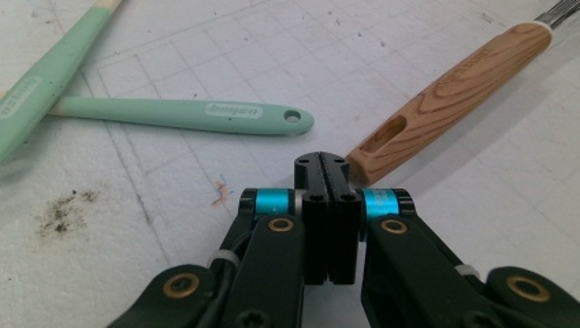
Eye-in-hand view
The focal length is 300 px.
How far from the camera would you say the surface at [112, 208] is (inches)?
roughly 4.3 in
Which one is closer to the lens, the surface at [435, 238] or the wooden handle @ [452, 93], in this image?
the surface at [435, 238]
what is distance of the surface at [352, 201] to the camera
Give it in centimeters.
roughly 7.4 cm
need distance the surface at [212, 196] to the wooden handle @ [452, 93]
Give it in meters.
roughly 0.100 m
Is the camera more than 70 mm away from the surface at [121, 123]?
yes
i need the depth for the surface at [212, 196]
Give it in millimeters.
roughly 113 mm
